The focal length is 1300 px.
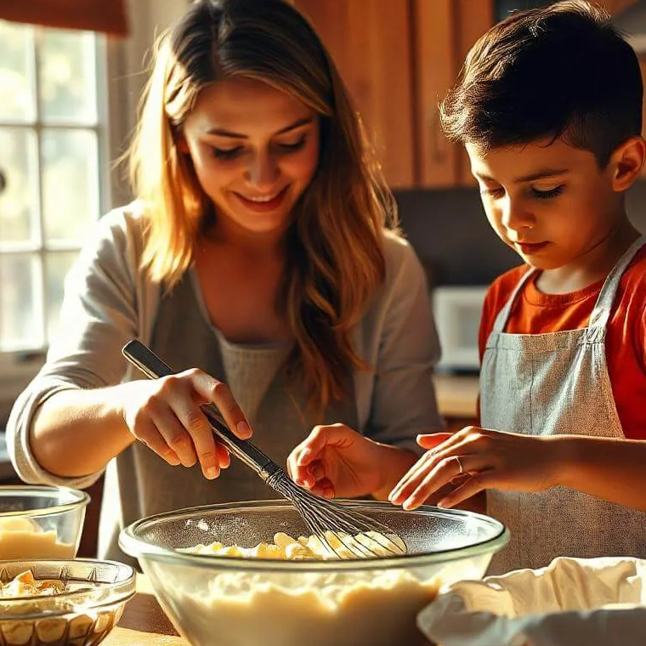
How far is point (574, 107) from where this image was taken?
128 cm

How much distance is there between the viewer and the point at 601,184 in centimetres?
131

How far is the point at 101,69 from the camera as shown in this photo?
3379 millimetres

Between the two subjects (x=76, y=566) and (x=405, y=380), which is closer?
(x=76, y=566)

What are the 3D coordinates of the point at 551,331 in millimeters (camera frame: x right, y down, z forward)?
(249, 10, 1419)

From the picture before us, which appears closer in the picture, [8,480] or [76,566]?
[76,566]

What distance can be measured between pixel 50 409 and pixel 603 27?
2.39 feet

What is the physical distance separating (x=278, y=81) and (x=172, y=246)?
26 cm

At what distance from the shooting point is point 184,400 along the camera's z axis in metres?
1.18

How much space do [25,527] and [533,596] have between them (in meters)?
0.53

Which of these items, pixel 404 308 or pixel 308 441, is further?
pixel 404 308

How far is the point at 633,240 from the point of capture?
1.39 m

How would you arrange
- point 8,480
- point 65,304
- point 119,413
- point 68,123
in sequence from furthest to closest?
point 68,123 > point 8,480 > point 65,304 > point 119,413

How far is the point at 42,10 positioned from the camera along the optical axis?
3.13 m

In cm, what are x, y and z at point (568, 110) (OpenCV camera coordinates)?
(24, -21, 128)

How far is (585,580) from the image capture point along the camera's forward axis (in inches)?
41.7

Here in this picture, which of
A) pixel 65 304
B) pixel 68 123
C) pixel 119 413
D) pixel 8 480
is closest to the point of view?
pixel 119 413

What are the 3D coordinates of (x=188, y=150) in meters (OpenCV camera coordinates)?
(-0.18, -0.23, 1.69)

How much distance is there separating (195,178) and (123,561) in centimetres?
52

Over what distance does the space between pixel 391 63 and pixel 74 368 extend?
2.00m

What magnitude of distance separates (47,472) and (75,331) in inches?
7.3

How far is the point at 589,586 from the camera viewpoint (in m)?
1.06

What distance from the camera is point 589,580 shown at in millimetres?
1058
